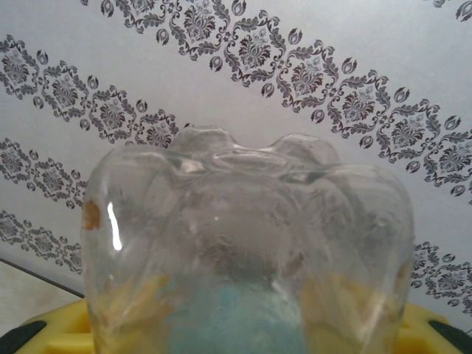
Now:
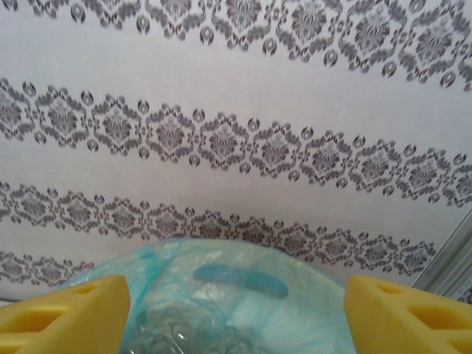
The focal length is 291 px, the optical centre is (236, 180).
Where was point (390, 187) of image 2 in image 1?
[419, 282]
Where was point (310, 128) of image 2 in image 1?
[371, 214]
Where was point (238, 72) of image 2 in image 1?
[331, 152]
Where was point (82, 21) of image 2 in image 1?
[216, 70]
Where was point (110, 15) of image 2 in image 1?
[243, 74]
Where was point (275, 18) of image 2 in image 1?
[381, 122]
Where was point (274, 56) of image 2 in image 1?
[367, 150]
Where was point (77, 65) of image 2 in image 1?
[194, 101]
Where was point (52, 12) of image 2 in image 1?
[194, 56]
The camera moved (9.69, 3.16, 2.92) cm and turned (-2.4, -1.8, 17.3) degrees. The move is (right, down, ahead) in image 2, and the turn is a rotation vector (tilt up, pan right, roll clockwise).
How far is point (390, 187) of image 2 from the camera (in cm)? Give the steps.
Match in image 1: (419, 282)
Lens distortion: small
Without the rotation = (419, 282) rotated by (2.4, 1.8, -17.3) degrees = (451, 210)
Parallax in x = 451 - 390 = 61 px
Pixels from centre = 451 - 236 = 215 px
Depth = (focal length · move right - pixels from centre · move ahead) / parallax = (291 · 9.69 - 215 · 2.92) / 61 = (2819.79 - 627.8) / 61 = 2191.99 / 61 = 35.9 cm
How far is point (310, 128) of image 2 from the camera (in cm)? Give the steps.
Match in image 1: (371, 214)
Lens distortion: small
Without the rotation = (371, 214) rotated by (2.4, 1.8, -17.3) degrees = (384, 159)
Parallax in x = 384 - 310 = 74 px
Pixels from centre = 384 - 236 = 148 px
Depth = (focal length · move right - pixels from centre · move ahead) / parallax = (291 · 9.69 - 148 · 2.92) / 74 = (2819.79 - 432.16) / 74 = 2387.63 / 74 = 32.3 cm
